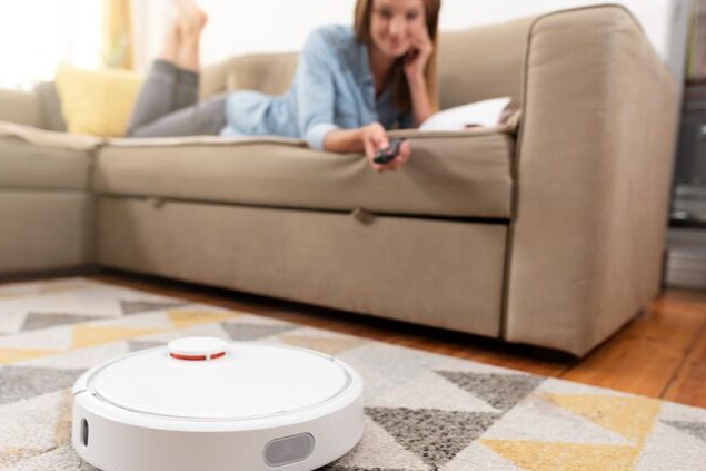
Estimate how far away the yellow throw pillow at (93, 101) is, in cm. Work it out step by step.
Opposite edges: (54, 82), (142, 82)
Real size: about 34.1 cm
Size in the image = 142 - 54 = 88 px
Focal length: about 570 px
Depth = focal length * real size / size in the image = 570 * 34.1 / 88 = 220.9 cm
